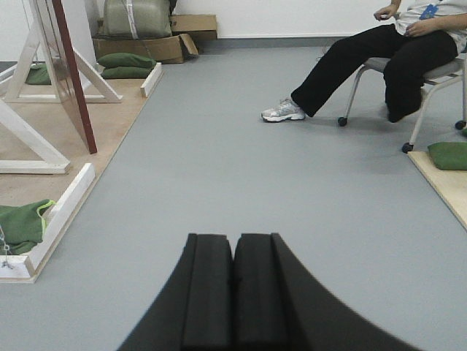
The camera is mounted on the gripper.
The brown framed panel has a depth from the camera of 177.8 centimeters.
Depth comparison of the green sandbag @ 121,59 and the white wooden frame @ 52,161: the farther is the green sandbag.
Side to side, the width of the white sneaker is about 13.6 centimeters.
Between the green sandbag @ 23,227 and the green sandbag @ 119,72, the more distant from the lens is the green sandbag @ 119,72.
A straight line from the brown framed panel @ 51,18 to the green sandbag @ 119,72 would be 131.0 centimeters long.
